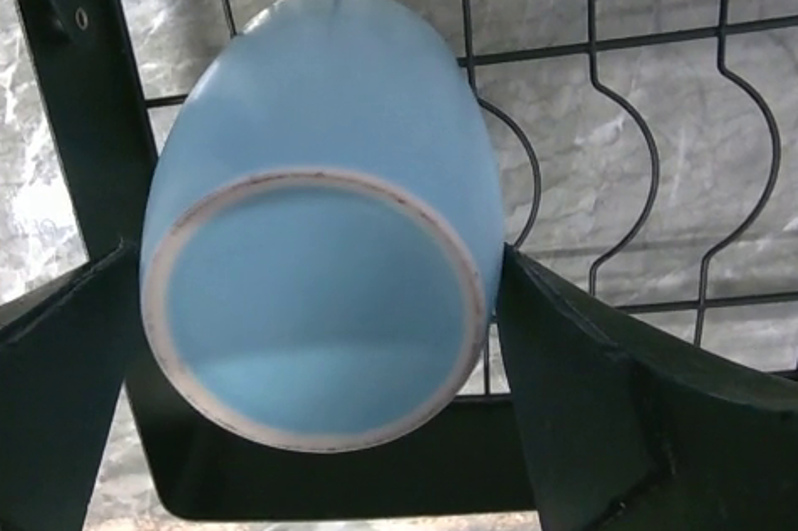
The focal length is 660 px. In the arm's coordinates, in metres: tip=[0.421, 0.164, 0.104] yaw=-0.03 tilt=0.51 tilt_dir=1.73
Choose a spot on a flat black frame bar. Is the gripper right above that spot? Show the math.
Flat black frame bar: at (63, 4)
Where the gripper would land: (312, 264)
Error right in the picture: about -0.065 m
Error up in the picture: about 0.054 m
Picture right, in the arm's axes = (cos(yaw), sin(yaw)) = (cos(-0.03), sin(-0.03)) = (1.000, -0.030)
Picture up, in the arm's axes = (-sin(yaw), cos(yaw)) = (0.030, 1.000)
Move = error right * picture right + error up * picture up = -0.065 * (1.000, -0.030) + 0.054 * (0.030, 1.000) = (-0.063, 0.056) m
Target = tip + move = (0.421, 0.164) + (-0.063, 0.056) = (0.358, 0.220) m
Length of the move = sqrt((-0.063)^2 + 0.056^2) = 0.084 m
Lined up (within 0.02 m)? 0.084 >= 0.02, so no
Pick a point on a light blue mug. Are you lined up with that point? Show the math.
Light blue mug: at (316, 288)
Where the gripper would land: (312, 264)
Error right in the picture: about 0.006 m
Error up in the picture: about 0.013 m (as if seen from straight overhead; perspective puts the point's pixel below the landing spot)
Picture right, in the arm's axes = (cos(yaw), sin(yaw)) = (cos(-0.03), sin(-0.03)) = (1.000, -0.030)
Picture up, in the arm's axes = (-sin(yaw), cos(yaw)) = (0.030, 1.000)
Move = error right * picture right + error up * picture up = 0.006 * (1.000, -0.030) + 0.013 * (0.030, 1.000) = (0.006, 0.013) m
Target = tip + move = (0.421, 0.164) + (0.006, 0.013) = (0.427, 0.177) m
Length of the move = sqrt(0.006^2 + 0.013^2) = 0.014 m
Lined up (within 0.02 m)? 0.014 < 0.02, so yes
